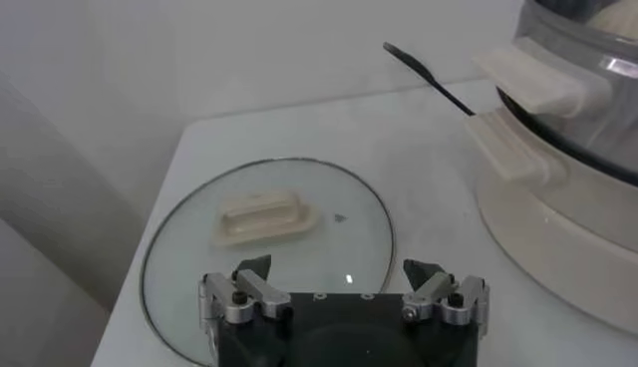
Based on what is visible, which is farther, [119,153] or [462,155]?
[119,153]

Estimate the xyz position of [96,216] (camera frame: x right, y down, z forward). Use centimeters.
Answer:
(-47.5, 6.8, 68.7)

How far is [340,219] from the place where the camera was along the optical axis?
1.240 feet

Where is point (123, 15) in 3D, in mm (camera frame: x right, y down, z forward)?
(-284, -243, 467)

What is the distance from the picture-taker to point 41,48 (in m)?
0.481

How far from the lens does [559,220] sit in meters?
0.254

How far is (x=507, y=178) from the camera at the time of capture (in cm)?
23.4

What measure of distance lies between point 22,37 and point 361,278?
1.901 ft

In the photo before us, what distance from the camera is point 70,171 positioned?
2.011 feet

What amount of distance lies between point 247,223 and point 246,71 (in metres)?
0.306

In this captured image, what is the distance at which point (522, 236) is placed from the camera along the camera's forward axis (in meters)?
0.296

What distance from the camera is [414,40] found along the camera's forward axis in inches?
21.07

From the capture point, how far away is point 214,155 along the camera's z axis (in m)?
0.500

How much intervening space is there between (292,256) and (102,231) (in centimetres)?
58.3

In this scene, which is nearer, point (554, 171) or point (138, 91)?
point (554, 171)

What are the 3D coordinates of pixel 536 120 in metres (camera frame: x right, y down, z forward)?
(0.160, -0.048, 0.240)

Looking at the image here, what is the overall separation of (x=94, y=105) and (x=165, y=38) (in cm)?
17.6

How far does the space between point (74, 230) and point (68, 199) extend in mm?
92

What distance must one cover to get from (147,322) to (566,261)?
0.375 metres

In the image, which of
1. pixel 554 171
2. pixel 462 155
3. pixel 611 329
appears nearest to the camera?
pixel 554 171

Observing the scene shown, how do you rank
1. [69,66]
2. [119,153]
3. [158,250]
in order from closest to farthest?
[158,250] < [69,66] < [119,153]

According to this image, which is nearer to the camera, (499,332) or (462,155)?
(499,332)

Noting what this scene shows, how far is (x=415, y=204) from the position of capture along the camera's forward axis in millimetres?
389
